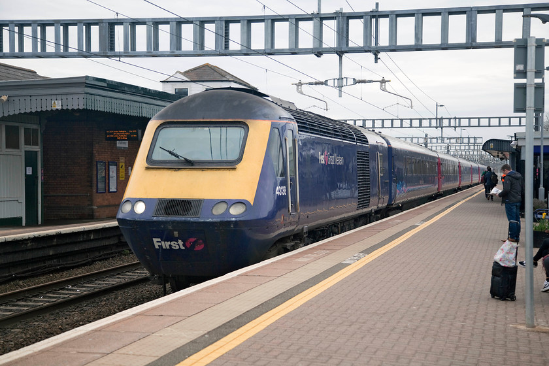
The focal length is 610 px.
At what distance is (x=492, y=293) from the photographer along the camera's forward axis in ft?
25.1

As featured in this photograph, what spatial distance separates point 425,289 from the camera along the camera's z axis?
8109 mm

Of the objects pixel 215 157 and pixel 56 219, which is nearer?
pixel 215 157

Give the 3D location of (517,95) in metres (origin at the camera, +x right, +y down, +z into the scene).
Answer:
(2.66, -0.95, 6.64)

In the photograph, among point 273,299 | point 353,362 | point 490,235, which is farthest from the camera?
point 490,235

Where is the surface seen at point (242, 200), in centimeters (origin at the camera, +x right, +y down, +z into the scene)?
(-47, 26, 902)

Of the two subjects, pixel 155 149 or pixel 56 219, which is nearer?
pixel 155 149

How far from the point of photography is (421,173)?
29.2 metres

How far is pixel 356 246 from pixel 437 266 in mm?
2504

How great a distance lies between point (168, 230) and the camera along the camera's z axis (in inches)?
352

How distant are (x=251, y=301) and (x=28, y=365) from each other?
2880 millimetres

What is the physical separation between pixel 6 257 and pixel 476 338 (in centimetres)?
1063

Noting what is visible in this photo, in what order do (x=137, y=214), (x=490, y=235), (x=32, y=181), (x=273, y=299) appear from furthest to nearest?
1. (x=32, y=181)
2. (x=490, y=235)
3. (x=137, y=214)
4. (x=273, y=299)

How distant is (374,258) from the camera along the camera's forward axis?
10859mm

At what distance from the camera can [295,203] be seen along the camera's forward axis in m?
10.7

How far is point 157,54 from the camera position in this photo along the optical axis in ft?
62.7

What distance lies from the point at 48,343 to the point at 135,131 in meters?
14.0

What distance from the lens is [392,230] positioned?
16.0m

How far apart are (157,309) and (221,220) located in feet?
7.34

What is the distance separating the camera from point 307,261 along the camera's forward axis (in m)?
10.2

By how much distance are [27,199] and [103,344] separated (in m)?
14.2

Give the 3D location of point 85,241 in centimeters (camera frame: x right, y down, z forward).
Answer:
(-488, 151, 1566)

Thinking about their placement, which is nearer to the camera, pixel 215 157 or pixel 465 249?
pixel 215 157
